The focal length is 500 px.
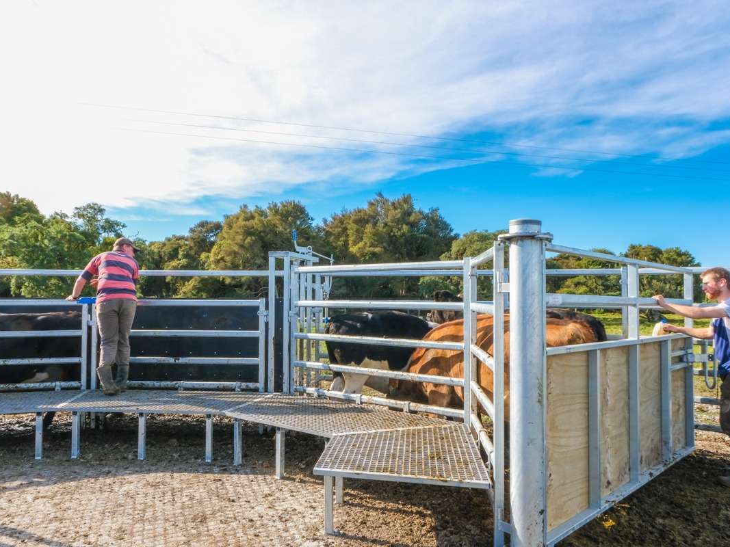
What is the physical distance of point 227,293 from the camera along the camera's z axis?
3279 cm

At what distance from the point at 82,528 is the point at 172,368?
2.60 m

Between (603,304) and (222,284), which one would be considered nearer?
(603,304)

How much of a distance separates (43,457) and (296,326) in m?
2.54

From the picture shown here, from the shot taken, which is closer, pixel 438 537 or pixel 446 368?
pixel 438 537

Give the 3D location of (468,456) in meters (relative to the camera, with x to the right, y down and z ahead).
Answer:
(0.60, 1.06, 2.87)

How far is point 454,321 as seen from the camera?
450 cm

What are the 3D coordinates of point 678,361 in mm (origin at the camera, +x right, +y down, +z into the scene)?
(2523, 709, 4020)

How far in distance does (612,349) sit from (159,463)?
3.68 m

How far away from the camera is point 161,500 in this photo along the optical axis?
3415 mm

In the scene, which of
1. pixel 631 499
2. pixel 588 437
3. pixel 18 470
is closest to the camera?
pixel 588 437

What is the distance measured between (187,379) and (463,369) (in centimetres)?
320

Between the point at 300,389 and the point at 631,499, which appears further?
the point at 300,389

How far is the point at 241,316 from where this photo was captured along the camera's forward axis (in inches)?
218

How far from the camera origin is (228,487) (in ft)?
12.0

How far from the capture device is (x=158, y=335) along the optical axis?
5232mm

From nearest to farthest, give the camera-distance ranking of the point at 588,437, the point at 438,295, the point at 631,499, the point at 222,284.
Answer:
the point at 588,437 < the point at 631,499 < the point at 438,295 < the point at 222,284

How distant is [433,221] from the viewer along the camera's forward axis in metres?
43.3

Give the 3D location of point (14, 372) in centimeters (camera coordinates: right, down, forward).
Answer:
(-381, 108, 537)

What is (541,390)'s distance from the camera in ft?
7.44

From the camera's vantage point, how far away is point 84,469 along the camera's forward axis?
13.5 ft

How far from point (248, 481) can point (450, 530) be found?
1.67m

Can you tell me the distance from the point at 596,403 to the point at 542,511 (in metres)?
0.67
